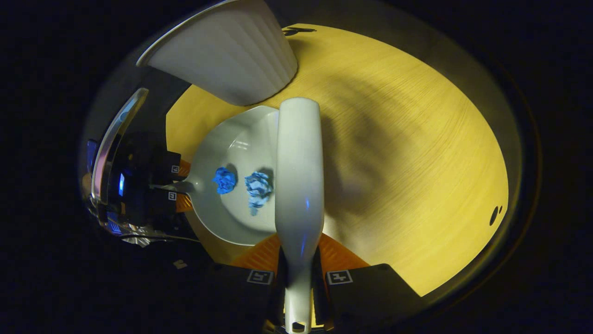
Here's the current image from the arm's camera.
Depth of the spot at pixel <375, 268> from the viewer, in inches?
Close to 2.4 inches.
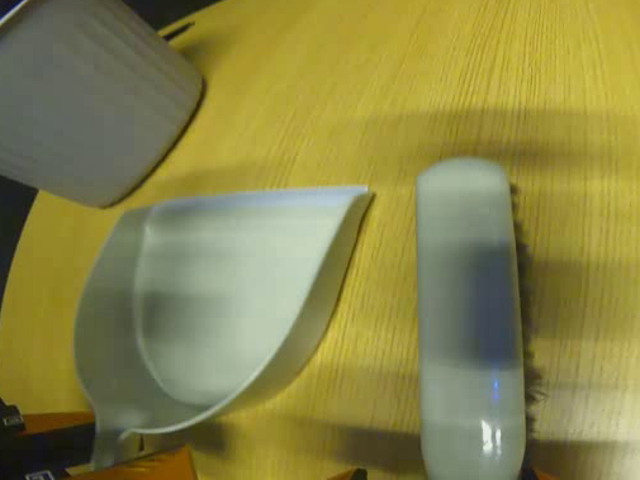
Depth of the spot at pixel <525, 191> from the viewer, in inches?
Close to 6.3 inches.
